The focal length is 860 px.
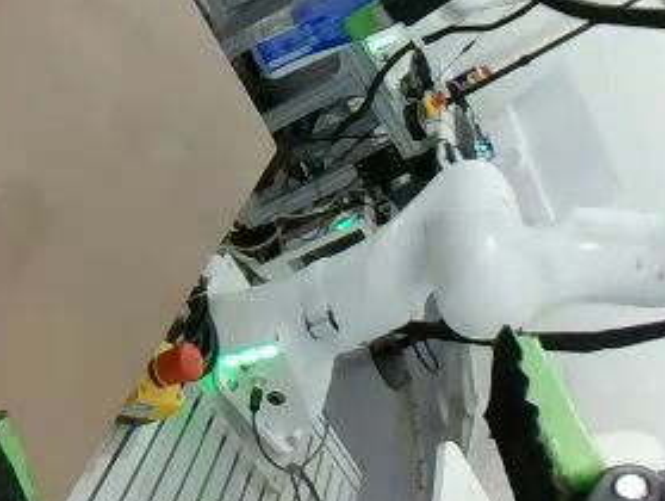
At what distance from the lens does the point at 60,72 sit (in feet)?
2.389

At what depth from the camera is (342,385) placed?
3.437 meters

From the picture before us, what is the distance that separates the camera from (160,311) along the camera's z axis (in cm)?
73.7

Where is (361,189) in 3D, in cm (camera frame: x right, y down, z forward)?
(9.3, -19.1, 274.8)

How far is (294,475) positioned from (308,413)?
9.3 cm

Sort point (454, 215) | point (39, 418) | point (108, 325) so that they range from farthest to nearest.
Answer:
1. point (454, 215)
2. point (108, 325)
3. point (39, 418)

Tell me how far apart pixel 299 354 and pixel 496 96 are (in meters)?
2.212

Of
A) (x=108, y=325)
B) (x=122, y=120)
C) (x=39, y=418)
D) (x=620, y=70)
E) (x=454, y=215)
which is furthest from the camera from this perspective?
(x=620, y=70)

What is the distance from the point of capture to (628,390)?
365.6cm

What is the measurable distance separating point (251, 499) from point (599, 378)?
3141 mm

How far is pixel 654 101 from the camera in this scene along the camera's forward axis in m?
3.861

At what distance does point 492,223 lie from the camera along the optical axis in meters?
0.896

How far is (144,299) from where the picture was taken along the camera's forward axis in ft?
2.377

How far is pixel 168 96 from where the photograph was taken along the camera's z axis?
35.47 inches

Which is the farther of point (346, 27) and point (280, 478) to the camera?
point (280, 478)

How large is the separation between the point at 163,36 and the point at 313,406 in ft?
1.603

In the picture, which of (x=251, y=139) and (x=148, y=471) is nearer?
(x=148, y=471)

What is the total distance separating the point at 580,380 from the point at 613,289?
3173mm

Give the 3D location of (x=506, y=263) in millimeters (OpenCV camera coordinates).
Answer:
(180, 16, 885)

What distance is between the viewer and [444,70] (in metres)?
3.216

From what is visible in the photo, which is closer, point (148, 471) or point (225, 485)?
point (148, 471)

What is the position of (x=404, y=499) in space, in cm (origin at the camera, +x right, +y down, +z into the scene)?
(31.9, 105.1, 355.8)

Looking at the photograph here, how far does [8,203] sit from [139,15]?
1.252 feet
